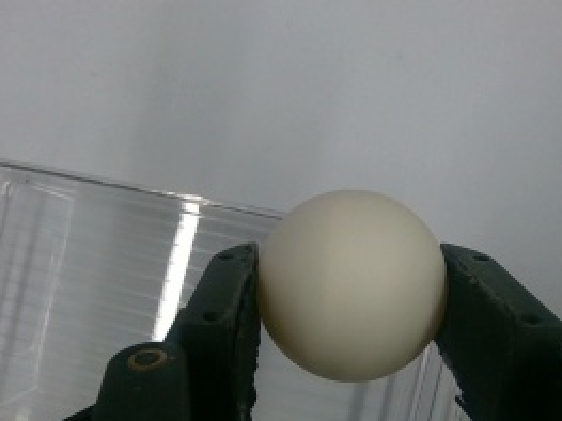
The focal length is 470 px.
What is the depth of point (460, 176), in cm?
24.5
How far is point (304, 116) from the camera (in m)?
0.25
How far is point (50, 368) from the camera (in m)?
0.27
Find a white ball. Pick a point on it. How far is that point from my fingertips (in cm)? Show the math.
Where the fingertips would meet: at (347, 283), depth ≈ 11.4 cm
White ball: at (349, 266), depth ≈ 7.7 cm
Ahead = object depth - fingertip depth = 7.7 - 11.4 = -3.7 cm
Right of the fingertips ≈ -0.3 cm
Down from the fingertips ≈ -0.5 cm
Distance = √(ahead² + right² + down²) = √((-3.7)² + (-0.3)² + (-0.5)²) = 3.7 cm
